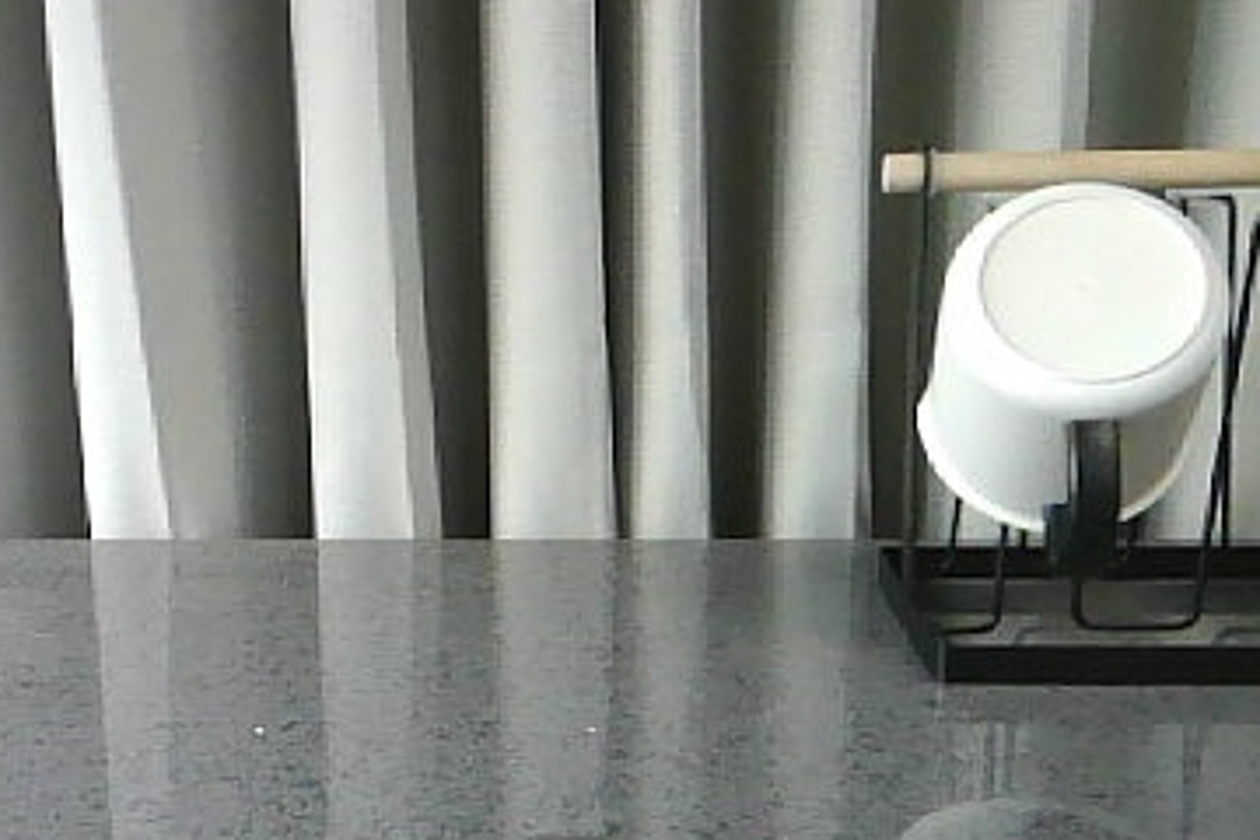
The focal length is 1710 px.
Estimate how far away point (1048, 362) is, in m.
0.540
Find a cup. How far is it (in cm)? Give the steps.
Position in the image: (1079, 313)
Edge pixels: (1012, 525), (1123, 189)
Apparent span = √((1123 − 1012)² + (525 − 189)²) = 354 px
Real span ≈ 11.7 cm
Distance = focal length × real span ÷ apparent span = 1710 × 11.7 ÷ 354 = 56.5 cm
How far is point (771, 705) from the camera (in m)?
0.586
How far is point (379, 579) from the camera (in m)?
0.732
